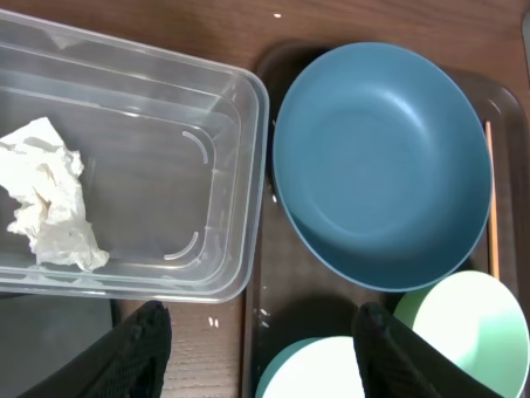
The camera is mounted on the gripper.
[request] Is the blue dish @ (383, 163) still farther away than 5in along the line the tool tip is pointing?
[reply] yep
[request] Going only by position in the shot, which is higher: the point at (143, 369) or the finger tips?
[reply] the finger tips
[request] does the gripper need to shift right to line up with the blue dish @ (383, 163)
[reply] yep
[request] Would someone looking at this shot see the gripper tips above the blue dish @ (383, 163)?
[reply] nope
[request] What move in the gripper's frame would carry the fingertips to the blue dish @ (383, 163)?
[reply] right 4.5in, then down 2.5in, then forward 10.1in
